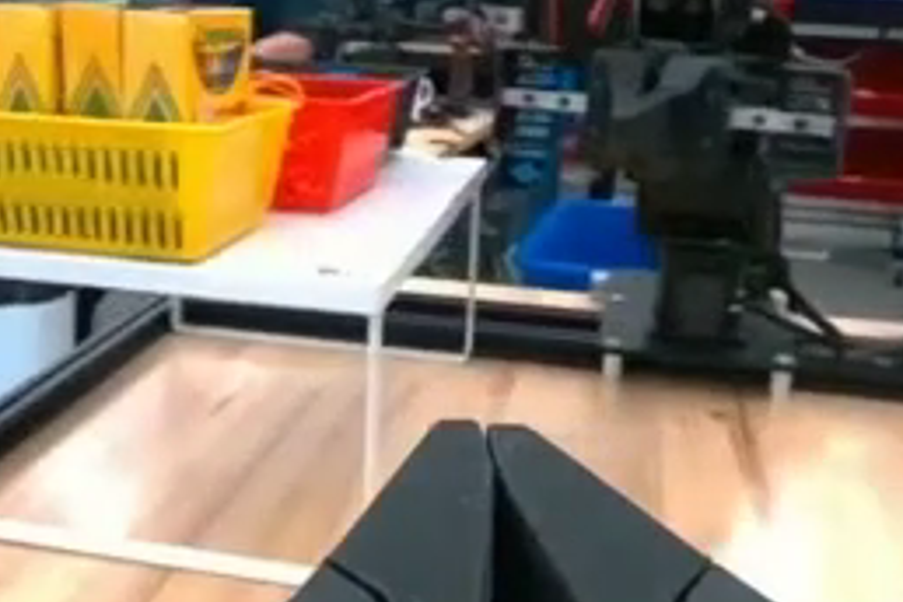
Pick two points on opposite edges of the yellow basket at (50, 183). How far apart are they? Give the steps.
Physical size ≈ 5.4 cm
Edge pixels: (87, 122), (88, 251)
Apparent size = √((88 - 87)² + (251 - 122)²) = 129 px
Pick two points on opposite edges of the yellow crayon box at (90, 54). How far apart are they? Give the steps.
Physical size ≈ 4.4 cm
Edge pixels: (88, 3), (94, 115)
Apparent size = √((94 - 88)² + (115 - 3)²) = 112 px
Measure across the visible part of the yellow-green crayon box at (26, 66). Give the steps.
Physical size ≈ 4.1 cm
Edge pixels: (26, 5), (26, 110)
Apparent size = 110 - 5 = 105 px
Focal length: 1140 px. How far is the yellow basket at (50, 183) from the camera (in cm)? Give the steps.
Distance from the camera = focal length × physical size / apparent size = 1140 × 5.4 / 129 = 47.7 cm
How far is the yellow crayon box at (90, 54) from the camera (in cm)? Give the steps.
Distance from the camera = focal length × physical size / apparent size = 1140 × 4.4 / 112 = 44.8 cm
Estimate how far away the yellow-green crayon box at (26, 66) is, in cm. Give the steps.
Distance from the camera = focal length × physical size / apparent size = 1140 × 4.1 / 105 = 44.5 cm
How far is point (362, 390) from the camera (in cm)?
70.9
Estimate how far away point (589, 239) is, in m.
2.050
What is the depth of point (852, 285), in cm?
354.2
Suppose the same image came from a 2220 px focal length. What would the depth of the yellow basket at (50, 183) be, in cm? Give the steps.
Distance from the camera = focal length × physical size / apparent size = 2220 × 5.4 / 129 = 92.9 cm
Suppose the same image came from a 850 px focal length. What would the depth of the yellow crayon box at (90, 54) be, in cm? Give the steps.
Distance from the camera = focal length × physical size / apparent size = 850 × 4.4 / 112 = 33.4 cm
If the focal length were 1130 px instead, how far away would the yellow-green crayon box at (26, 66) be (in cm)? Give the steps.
Distance from the camera = focal length × physical size / apparent size = 1130 × 4.1 / 105 = 44.1 cm
